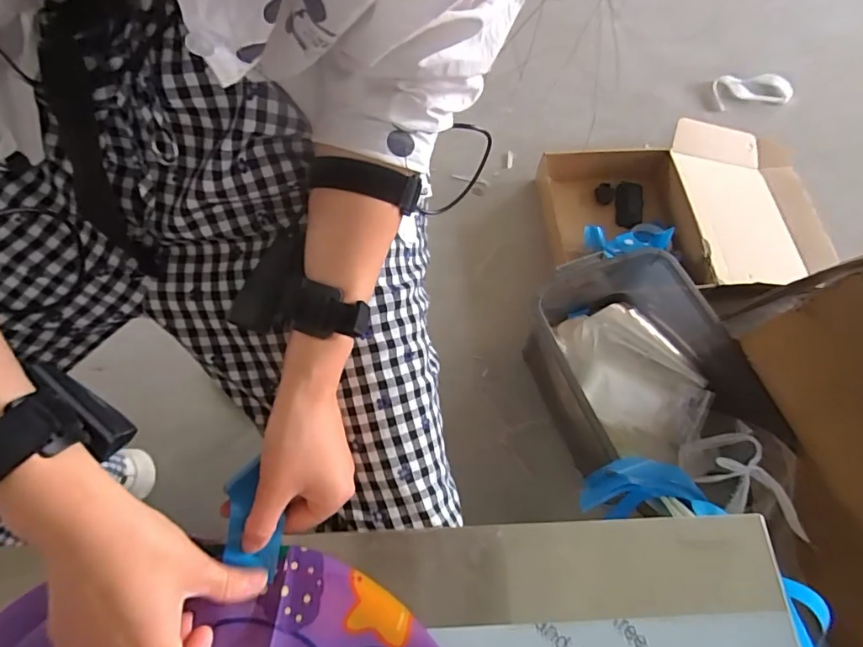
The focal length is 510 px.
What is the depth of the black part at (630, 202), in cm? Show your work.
Endpoints: (629, 181), (629, 229)
Physical size: about 9.9 cm
Apparent size = 229 - 181 = 48 px
Distance from the camera = focal length * physical size / apparent size = 510 * 9.9 / 48 = 105.2 cm
